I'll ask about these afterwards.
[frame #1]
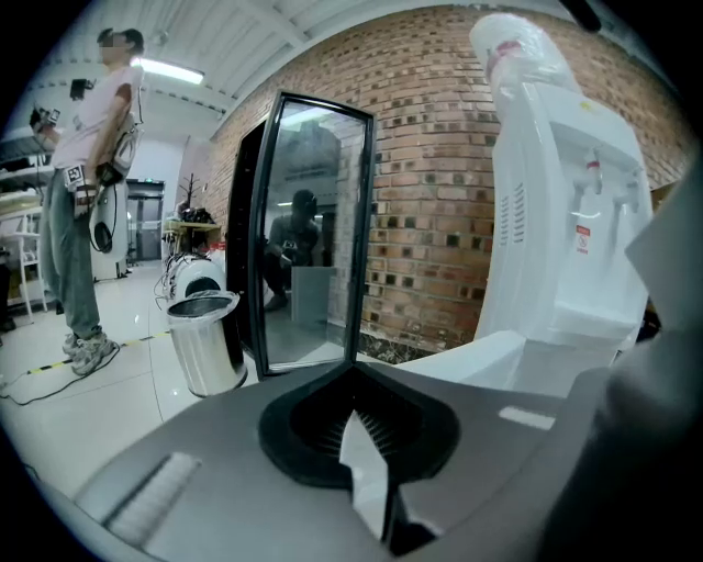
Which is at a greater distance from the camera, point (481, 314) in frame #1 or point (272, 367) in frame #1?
point (272, 367) in frame #1
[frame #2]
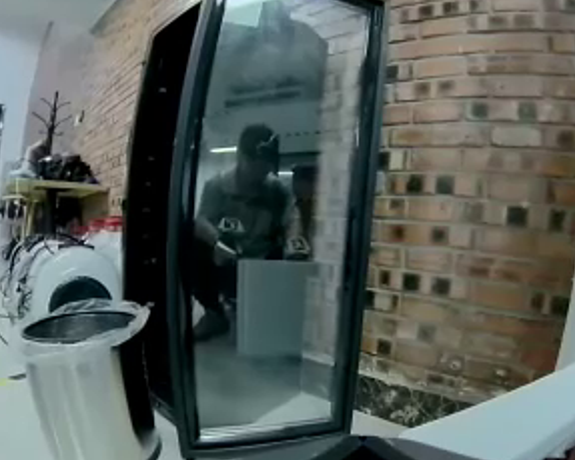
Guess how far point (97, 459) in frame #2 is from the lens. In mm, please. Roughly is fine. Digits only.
445
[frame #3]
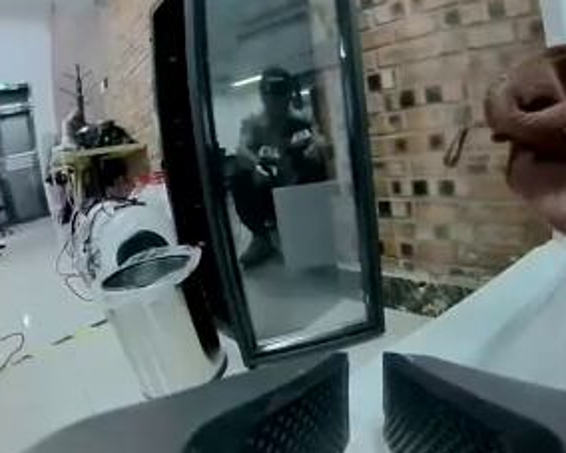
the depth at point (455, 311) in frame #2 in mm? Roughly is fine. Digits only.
596
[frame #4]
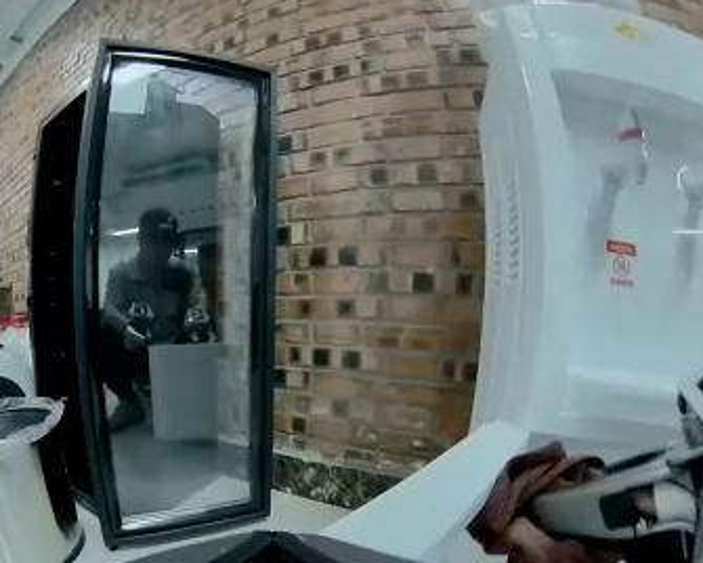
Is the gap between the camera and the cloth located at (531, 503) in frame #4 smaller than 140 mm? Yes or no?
No
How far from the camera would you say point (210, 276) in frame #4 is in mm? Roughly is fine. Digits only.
576
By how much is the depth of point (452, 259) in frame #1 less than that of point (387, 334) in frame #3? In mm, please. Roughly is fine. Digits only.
219
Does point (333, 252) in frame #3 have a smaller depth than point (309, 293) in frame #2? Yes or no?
No
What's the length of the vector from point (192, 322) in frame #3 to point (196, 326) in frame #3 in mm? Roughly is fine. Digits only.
17
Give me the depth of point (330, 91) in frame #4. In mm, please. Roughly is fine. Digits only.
797
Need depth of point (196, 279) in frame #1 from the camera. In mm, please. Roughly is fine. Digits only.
621
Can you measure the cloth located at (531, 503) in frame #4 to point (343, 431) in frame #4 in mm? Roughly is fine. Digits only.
601
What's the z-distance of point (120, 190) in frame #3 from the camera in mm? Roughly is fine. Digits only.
2401
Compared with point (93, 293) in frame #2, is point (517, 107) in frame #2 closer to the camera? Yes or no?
Yes
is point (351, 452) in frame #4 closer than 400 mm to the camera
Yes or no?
No
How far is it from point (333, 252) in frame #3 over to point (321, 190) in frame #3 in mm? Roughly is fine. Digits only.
154
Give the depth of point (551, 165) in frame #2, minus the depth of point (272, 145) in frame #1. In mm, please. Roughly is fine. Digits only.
91
